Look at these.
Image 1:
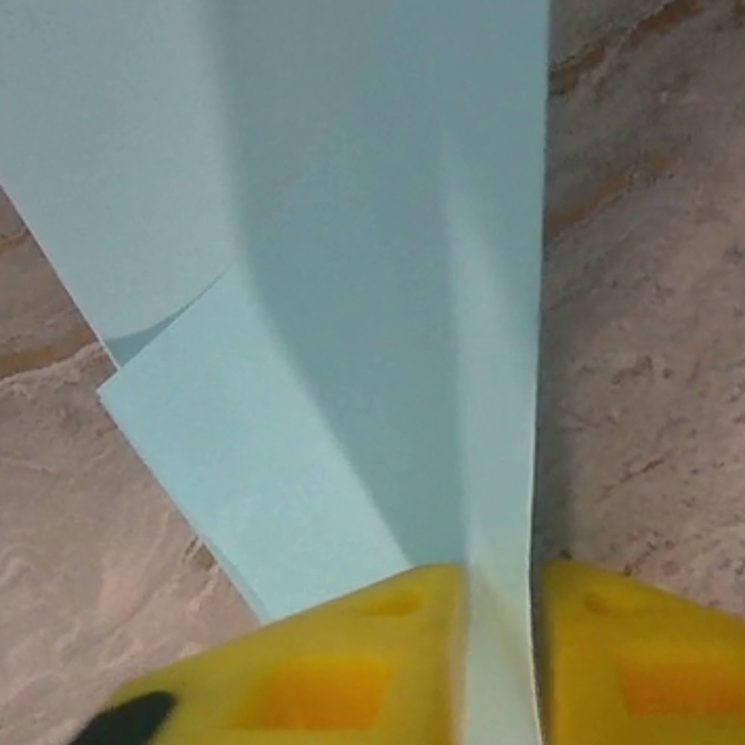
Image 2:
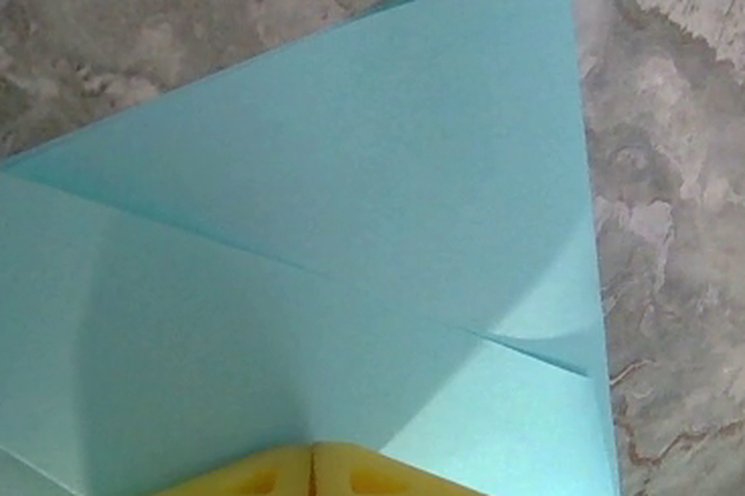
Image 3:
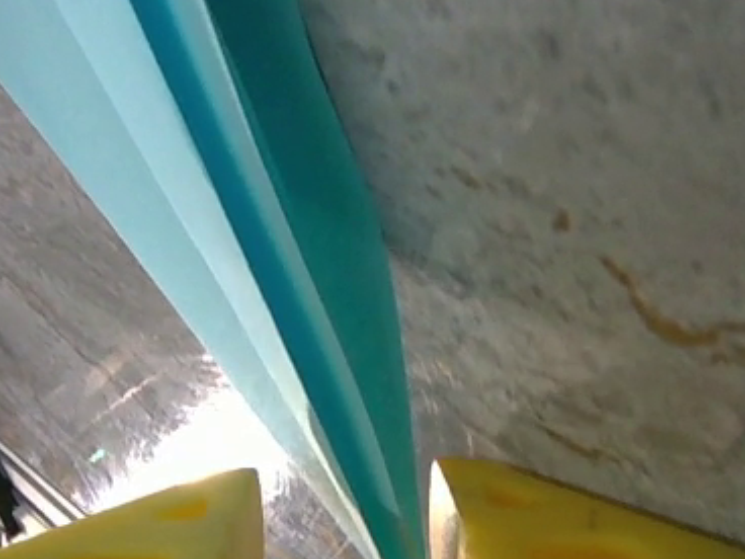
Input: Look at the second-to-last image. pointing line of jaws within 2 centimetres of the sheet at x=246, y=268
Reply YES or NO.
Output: NO
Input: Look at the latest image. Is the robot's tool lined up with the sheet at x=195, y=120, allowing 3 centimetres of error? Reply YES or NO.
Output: NO
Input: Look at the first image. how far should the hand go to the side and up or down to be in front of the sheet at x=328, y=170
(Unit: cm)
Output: left by 2.2 centimetres / up by 4.0 centimetres
